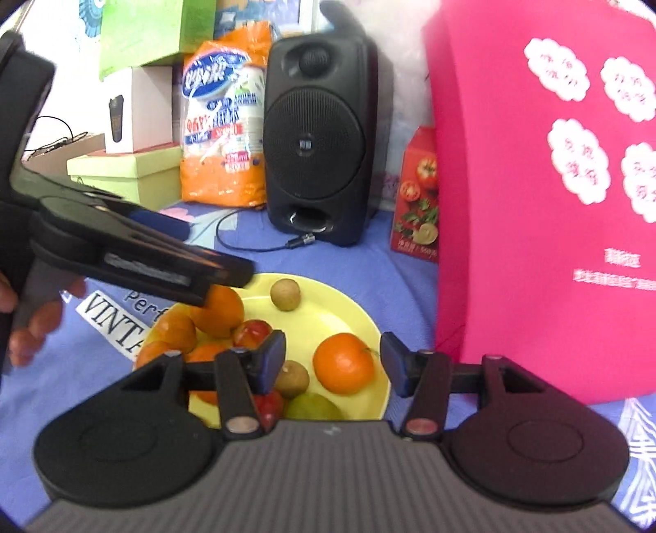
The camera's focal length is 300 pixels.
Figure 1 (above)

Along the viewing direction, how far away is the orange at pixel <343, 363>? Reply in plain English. In camera coordinates, the orange at pixel <343, 363> has a depth of 7.0 inches.
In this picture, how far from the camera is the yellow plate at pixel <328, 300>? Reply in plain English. The distance between the lens and the yellow plate at pixel <328, 300> is 9.8 inches.
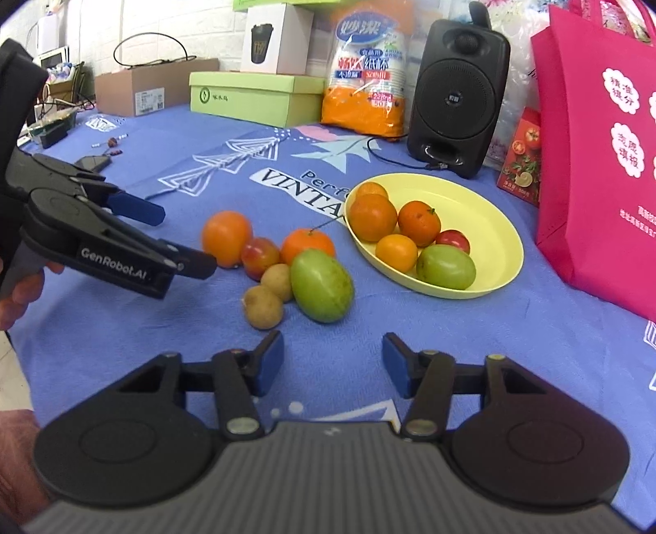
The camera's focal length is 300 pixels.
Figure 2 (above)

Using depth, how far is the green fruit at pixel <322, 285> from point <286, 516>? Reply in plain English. The green fruit at pixel <322, 285> and point <286, 516> are 5.8 inches apart.
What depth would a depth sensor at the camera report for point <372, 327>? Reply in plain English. The depth at point <372, 327> is 7.8 inches.
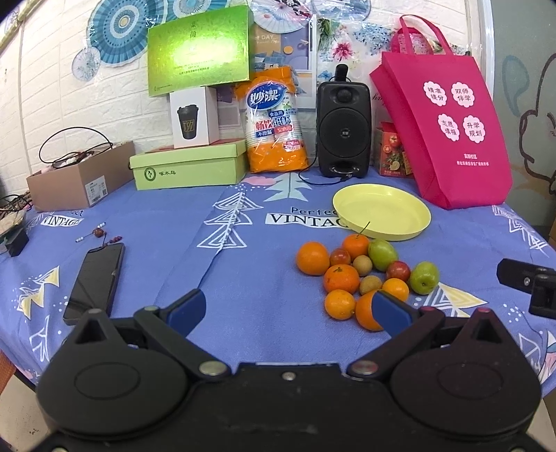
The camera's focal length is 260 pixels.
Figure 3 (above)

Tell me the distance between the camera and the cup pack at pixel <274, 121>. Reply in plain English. Measured from the camera, the cup pack at pixel <274, 121> is 23.2 inches away.
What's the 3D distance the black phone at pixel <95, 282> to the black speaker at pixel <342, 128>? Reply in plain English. The actual distance between the black phone at pixel <95, 282> and the black speaker at pixel <342, 128> is close to 22.1 inches.
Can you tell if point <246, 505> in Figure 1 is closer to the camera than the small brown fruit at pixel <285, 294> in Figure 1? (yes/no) Yes.
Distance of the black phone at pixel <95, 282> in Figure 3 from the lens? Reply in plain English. The black phone at pixel <95, 282> in Figure 3 sits 11.3 inches from the camera.
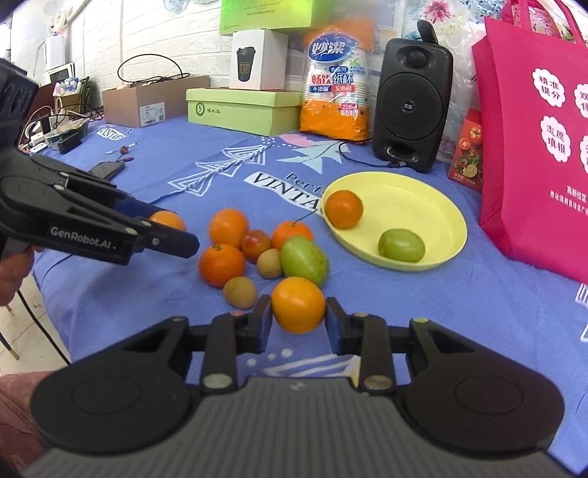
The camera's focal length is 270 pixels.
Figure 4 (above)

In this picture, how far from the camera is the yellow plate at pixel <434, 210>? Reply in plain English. From the viewpoint of this photo, the yellow plate at pixel <434, 210> is 13.4 inches away.
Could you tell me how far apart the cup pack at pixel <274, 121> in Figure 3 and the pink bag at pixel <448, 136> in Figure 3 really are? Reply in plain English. The actual distance between the cup pack at pixel <274, 121> in Figure 3 and the pink bag at pixel <448, 136> in Figure 3 is close to 16.3 inches.
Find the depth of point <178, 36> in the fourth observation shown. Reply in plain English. From the lens, point <178, 36> in the fourth observation shown is about 27.1 inches away.
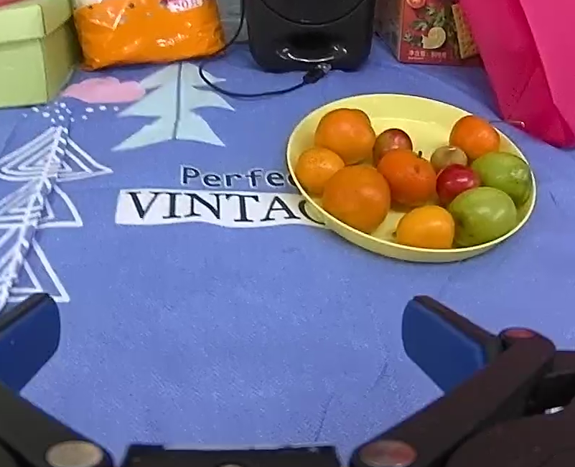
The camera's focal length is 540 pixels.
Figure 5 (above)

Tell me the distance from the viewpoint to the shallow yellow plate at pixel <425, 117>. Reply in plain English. From the lens, the shallow yellow plate at pixel <425, 117> is about 17.3 inches away.
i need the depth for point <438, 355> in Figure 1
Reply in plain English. The distance from the camera to point <438, 355> in Figure 1 comes out to 3.6 inches.
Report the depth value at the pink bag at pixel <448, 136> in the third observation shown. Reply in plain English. The pink bag at pixel <448, 136> in the third observation shown appears at a camera distance of 18.9 inches.
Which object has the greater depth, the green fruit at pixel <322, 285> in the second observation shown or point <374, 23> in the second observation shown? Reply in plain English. Given the green fruit at pixel <322, 285> in the second observation shown and point <374, 23> in the second observation shown, the farther one from the lens is point <374, 23> in the second observation shown.
